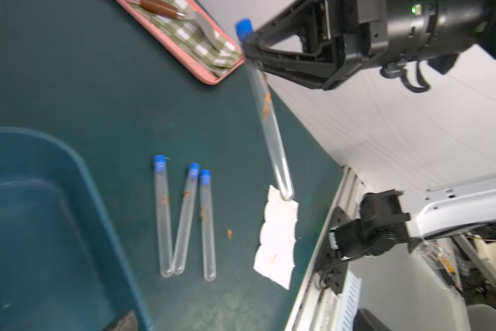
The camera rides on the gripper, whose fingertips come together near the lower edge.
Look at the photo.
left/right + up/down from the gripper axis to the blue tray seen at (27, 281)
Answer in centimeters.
19.5 centimeters left; 7.1 centimeters down.
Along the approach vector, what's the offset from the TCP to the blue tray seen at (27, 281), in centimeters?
About 9.0 centimeters.
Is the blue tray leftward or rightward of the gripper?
Left.
